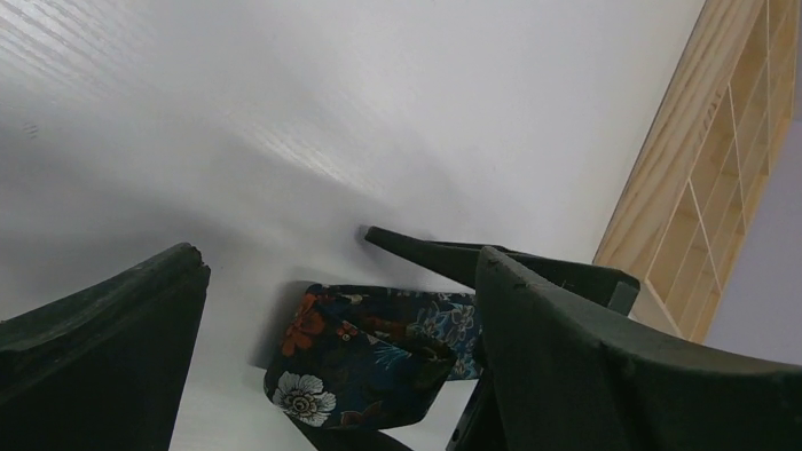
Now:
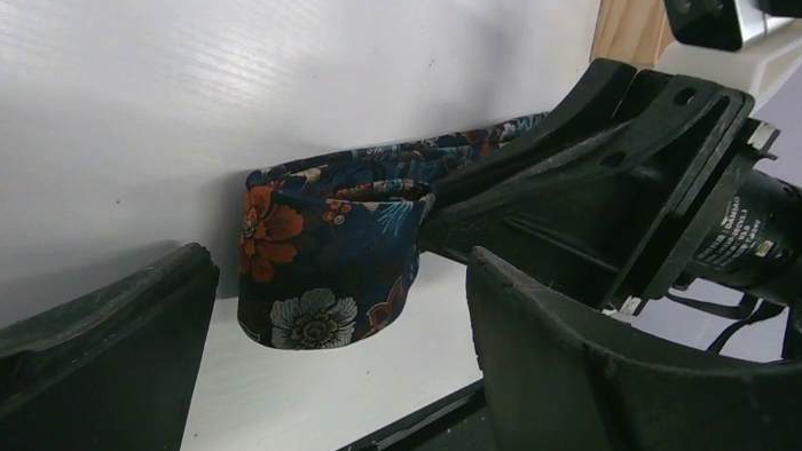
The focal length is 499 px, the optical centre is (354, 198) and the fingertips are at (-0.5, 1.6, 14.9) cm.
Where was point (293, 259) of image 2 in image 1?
[307, 348]
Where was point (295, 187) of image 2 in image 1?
[339, 304]
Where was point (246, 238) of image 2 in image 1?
[290, 324]
